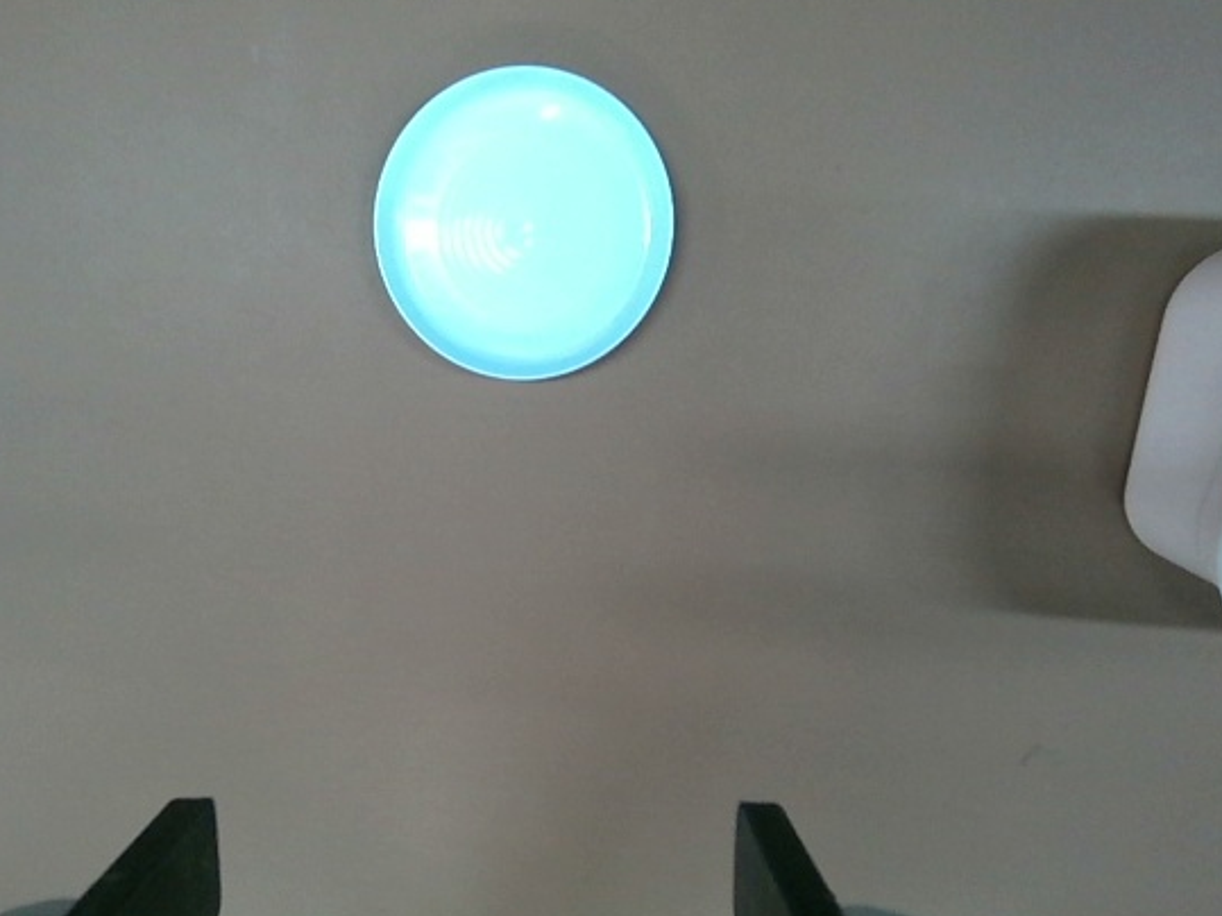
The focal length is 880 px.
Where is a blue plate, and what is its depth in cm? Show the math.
Location: (527, 209)
Edges: (523, 66), (523, 379)
Apparent span = 379 - 66 = 313 px
Actual span ~ 18.6 cm
Depth = focal length * actual span / apparent span = 880 * 18.6 / 313 = 52.3 cm
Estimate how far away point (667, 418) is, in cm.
58.0
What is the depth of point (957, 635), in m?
0.60
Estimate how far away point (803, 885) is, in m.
0.12
